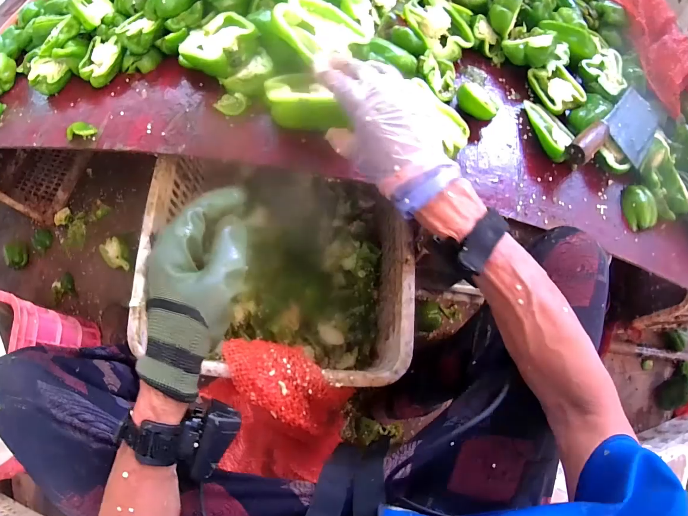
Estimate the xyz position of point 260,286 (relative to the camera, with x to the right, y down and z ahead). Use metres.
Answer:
(-0.139, 0.047, 0.599)

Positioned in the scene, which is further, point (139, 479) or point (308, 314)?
point (308, 314)

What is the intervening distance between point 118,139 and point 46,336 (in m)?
0.380

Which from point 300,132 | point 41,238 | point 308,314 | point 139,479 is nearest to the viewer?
point 139,479

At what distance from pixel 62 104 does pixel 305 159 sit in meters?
0.429

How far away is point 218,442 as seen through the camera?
250 millimetres

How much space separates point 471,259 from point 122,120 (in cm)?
46.5

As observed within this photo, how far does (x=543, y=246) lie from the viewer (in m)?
0.343

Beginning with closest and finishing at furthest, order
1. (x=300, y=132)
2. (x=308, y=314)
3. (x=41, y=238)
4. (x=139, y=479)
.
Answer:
1. (x=139, y=479)
2. (x=300, y=132)
3. (x=308, y=314)
4. (x=41, y=238)

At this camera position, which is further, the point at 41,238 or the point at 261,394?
the point at 41,238

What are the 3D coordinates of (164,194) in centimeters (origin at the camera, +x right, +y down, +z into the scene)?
(-25.6, -9.4, 47.7)

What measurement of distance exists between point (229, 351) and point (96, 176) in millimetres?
722

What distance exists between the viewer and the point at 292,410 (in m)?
0.376

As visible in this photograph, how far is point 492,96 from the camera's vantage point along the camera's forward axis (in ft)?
1.452

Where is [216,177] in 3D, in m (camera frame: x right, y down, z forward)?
(-0.244, -0.160, 0.673)

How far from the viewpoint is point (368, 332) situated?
62.0cm

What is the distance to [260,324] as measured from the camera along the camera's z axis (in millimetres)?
565

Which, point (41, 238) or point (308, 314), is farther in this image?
point (41, 238)

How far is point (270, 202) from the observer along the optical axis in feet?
2.167

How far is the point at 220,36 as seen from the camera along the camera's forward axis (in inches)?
14.40

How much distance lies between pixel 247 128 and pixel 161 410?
334 millimetres

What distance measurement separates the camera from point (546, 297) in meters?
0.264

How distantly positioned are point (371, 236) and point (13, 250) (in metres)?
0.913
